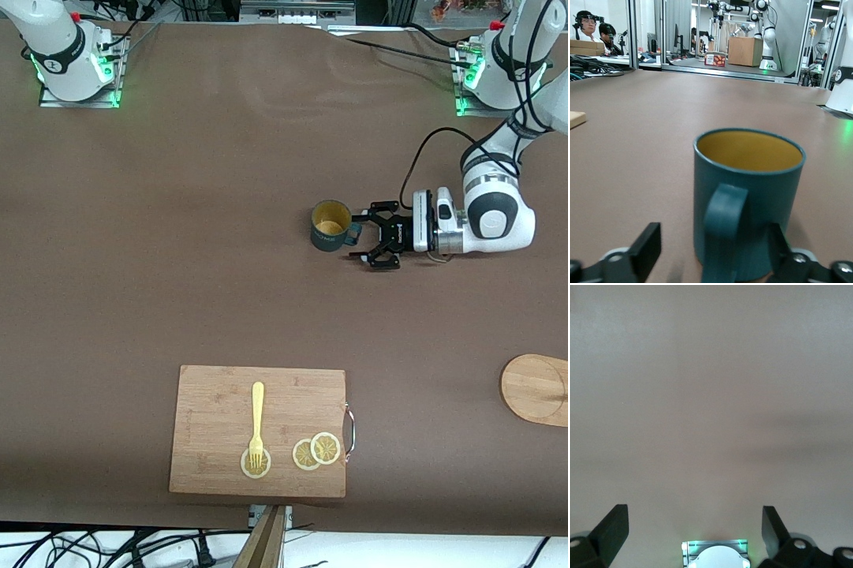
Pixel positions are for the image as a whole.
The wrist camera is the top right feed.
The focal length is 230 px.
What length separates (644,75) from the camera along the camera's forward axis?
119.9cm

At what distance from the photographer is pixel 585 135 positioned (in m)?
0.409

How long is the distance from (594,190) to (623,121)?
255 mm

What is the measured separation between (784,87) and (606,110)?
923 millimetres

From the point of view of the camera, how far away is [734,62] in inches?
107.75

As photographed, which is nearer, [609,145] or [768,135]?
[768,135]

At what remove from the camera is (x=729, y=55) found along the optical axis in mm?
2772

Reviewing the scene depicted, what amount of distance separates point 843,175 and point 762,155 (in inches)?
8.11

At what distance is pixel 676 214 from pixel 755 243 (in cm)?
10.7

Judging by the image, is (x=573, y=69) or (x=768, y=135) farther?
(x=573, y=69)

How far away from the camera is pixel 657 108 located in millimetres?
621

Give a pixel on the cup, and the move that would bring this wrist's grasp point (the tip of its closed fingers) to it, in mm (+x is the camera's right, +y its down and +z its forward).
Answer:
(748, 195), offset (19, -33, -34)

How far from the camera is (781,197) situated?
0.139 meters

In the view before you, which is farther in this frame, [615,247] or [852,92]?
[852,92]

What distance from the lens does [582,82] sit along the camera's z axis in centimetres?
89.0

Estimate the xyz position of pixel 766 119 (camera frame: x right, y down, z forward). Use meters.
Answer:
(0.145, -0.057, 0.593)

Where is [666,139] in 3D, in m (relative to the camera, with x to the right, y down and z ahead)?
(-0.081, -0.004, 0.421)

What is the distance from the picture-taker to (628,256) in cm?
11.7
